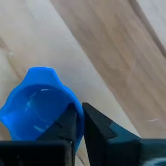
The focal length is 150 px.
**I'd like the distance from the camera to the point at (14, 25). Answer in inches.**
About 4.0 inches.

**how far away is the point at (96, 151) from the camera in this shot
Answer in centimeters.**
7.2 centimeters or so.

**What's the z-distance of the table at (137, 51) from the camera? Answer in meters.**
It's about 0.105 meters away.

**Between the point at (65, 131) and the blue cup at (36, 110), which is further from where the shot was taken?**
It would be the blue cup at (36, 110).

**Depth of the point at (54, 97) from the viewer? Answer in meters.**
Looks like 0.109 meters.

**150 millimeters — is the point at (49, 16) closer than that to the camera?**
yep

